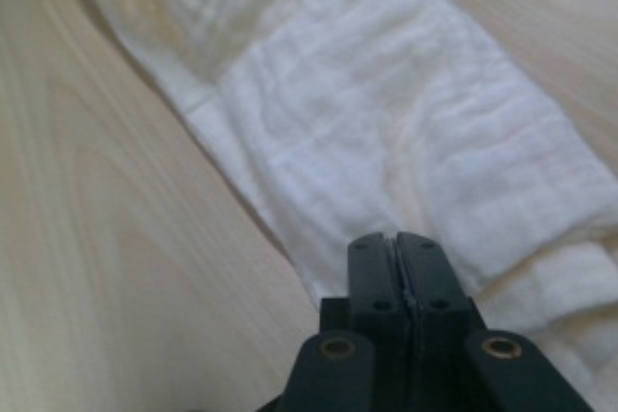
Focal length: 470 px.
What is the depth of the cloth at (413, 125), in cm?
12.7
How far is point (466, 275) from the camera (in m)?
0.097
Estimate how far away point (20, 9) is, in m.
0.200
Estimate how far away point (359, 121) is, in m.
0.131
